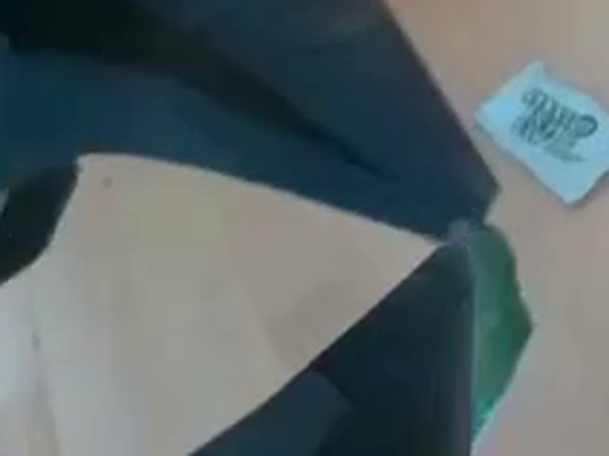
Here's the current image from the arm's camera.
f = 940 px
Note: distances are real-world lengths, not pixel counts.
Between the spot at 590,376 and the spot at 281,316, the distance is 12.2 centimetres.
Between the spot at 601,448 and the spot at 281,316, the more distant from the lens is the spot at 281,316.
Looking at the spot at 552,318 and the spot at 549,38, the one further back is the spot at 549,38.
